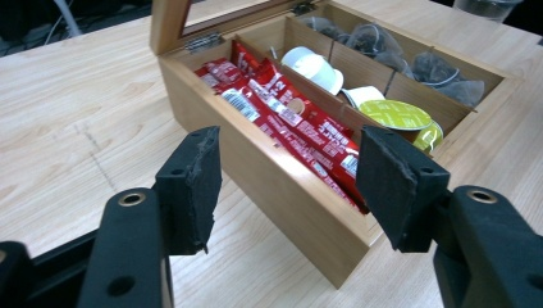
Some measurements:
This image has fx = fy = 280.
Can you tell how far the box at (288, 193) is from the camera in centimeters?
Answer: roughly 18 cm
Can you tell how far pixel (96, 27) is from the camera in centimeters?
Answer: roughly 177 cm
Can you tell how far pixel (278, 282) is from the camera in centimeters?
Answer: roughly 19 cm
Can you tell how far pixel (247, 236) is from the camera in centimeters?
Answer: roughly 21 cm
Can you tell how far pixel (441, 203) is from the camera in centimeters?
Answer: roughly 7 cm
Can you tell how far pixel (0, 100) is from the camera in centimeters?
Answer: roughly 31 cm
